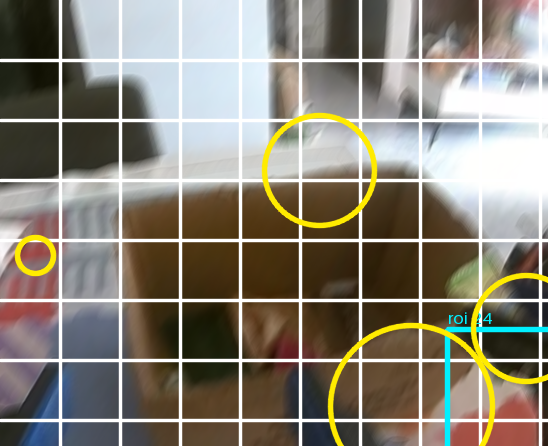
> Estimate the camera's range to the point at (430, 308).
33.4 cm
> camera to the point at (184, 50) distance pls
123.8 cm
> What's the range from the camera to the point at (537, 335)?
11.7 cm
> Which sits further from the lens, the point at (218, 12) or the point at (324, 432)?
The point at (218, 12)
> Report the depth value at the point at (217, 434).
21.6 cm
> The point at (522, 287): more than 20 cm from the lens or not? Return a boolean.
False
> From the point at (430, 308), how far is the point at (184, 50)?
115.9 cm
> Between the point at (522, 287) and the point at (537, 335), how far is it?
3.6 cm
